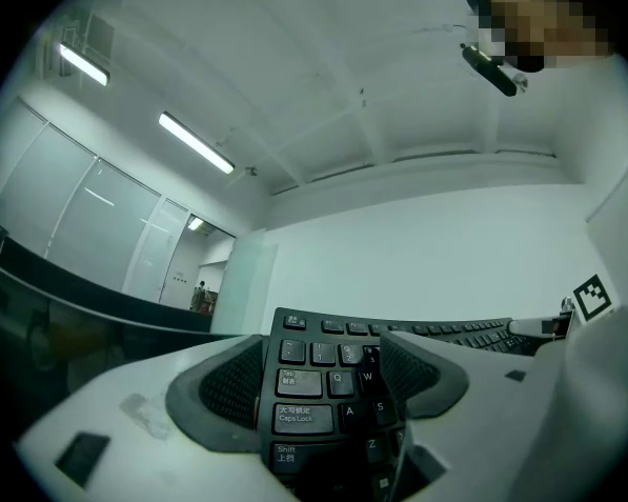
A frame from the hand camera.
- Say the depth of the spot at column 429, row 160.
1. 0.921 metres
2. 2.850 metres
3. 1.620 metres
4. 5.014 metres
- 3. 1.620 metres
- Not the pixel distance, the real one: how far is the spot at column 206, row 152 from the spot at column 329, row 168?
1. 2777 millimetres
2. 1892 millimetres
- 2. 1892 millimetres
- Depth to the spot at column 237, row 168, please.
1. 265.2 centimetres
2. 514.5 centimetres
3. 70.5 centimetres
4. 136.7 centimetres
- 1. 265.2 centimetres
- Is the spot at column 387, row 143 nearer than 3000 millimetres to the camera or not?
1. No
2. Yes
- 2. Yes
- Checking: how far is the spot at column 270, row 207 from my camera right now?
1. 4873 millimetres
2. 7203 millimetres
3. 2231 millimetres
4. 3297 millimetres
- 4. 3297 millimetres
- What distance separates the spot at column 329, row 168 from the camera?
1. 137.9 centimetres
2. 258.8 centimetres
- 2. 258.8 centimetres
